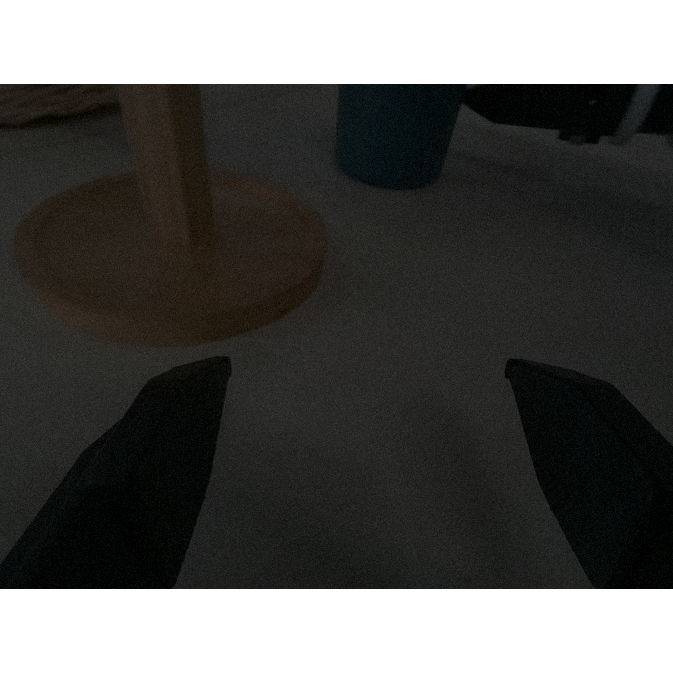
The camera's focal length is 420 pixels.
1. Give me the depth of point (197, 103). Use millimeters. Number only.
150
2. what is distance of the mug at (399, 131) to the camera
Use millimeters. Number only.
241
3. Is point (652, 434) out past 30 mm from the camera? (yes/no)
yes
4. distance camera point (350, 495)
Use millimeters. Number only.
116
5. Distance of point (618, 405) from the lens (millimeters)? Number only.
72
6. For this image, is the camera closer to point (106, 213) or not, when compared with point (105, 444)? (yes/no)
no
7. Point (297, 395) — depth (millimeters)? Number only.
140
